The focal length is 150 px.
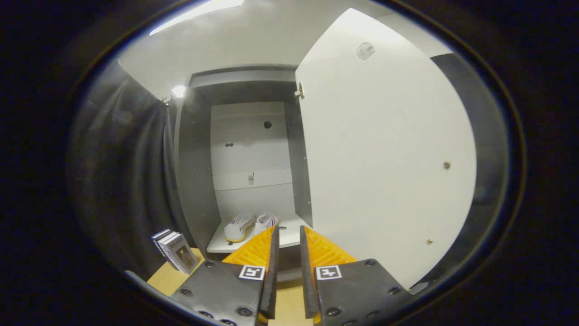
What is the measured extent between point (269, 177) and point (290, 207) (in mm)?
184

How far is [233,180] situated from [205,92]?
0.430 meters

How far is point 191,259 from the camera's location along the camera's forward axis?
0.499 metres

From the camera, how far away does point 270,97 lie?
56.8 centimetres

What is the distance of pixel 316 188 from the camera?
0.360 meters

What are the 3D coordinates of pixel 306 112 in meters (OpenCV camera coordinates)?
(0.033, -0.174, 0.370)

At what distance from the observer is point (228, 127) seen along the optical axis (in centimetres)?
59.7

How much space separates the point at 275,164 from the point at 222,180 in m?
0.248

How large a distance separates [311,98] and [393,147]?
26.0 cm

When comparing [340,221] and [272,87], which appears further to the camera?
[272,87]

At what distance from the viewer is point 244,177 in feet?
2.015

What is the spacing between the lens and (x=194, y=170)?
14.73 inches

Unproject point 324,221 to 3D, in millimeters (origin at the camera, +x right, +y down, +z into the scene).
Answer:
(73, 146, 334)

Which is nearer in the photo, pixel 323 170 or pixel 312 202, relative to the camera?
pixel 323 170

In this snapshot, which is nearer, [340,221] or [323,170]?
[340,221]

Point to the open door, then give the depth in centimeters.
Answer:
(384, 150), 16.1 centimeters

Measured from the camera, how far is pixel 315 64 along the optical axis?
10.79 inches

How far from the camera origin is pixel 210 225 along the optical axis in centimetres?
42.7
